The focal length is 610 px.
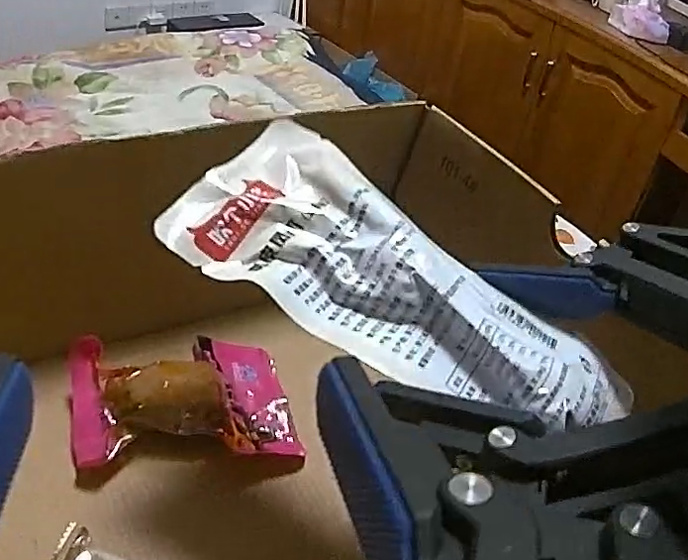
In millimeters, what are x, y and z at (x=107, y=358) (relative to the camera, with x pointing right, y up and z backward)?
(-126, -44, -311)

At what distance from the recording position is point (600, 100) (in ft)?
4.487

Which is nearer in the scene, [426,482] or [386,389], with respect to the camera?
[426,482]

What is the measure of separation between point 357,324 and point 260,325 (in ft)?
0.585

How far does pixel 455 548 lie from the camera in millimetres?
80

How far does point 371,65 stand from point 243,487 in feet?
6.084

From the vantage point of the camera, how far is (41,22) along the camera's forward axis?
67.30 inches

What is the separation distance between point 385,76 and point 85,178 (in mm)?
1849

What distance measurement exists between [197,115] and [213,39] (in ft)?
1.187

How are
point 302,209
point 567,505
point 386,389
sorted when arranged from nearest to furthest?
point 567,505
point 386,389
point 302,209

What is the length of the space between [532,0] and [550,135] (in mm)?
351

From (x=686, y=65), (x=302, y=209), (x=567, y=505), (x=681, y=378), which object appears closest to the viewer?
(x=567, y=505)

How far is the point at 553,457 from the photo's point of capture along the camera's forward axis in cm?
13.5

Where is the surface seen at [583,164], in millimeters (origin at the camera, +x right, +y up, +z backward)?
(632, 272, -1468)

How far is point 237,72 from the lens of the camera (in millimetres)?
1256

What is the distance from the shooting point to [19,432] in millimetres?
104

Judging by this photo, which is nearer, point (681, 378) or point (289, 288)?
point (289, 288)

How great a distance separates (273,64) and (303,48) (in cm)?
14.3

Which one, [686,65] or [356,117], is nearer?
[356,117]

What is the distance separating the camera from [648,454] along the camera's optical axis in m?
0.132

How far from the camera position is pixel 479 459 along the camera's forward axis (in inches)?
5.83

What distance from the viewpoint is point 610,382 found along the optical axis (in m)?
0.195

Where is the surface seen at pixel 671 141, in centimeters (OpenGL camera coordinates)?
(78.6, 28.4, -124.8)
